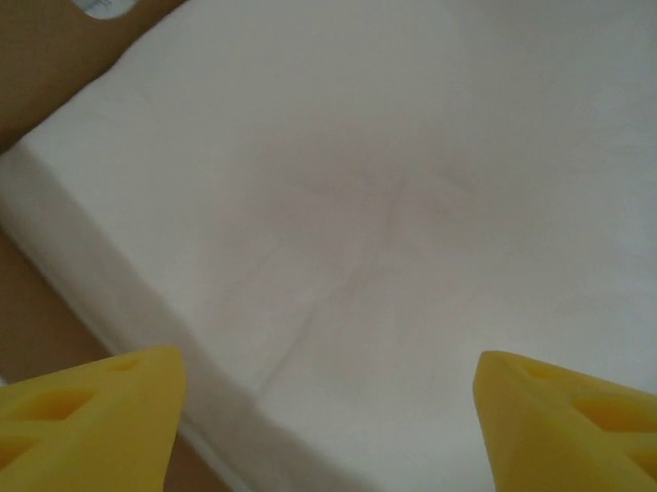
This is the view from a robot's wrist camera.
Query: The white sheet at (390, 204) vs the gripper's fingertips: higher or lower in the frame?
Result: Higher
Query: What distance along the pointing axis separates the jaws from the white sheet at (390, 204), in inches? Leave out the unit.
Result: 1.9
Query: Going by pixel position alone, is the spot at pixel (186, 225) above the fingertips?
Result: Yes
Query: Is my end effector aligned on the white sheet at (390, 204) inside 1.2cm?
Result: No
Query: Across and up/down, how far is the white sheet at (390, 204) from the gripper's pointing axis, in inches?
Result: right: 0.7, up: 0.8
